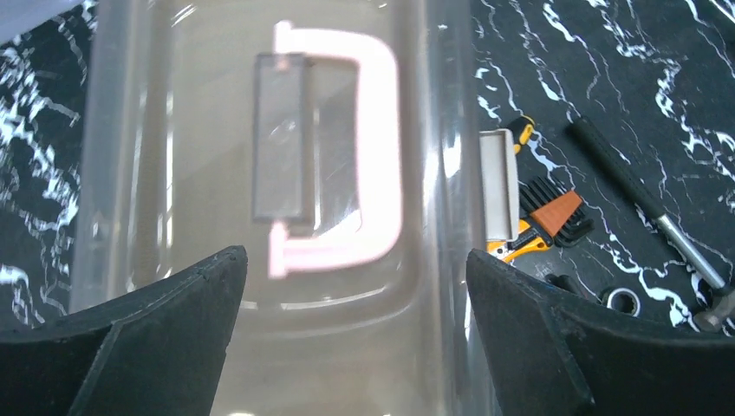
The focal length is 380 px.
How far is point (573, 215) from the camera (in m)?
0.377
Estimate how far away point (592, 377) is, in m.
0.070
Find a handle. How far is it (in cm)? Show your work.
Location: (593, 142)
Edge pixels: (575, 121), (660, 216)
Apparent span = √((660 - 575)² + (216 - 121)²) = 127 px
True span ≈ 12.7 cm
Distance from the camera = focal length × true span / apparent span = 380 × 12.7 / 127 = 38.0 cm
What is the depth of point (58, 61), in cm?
40.1
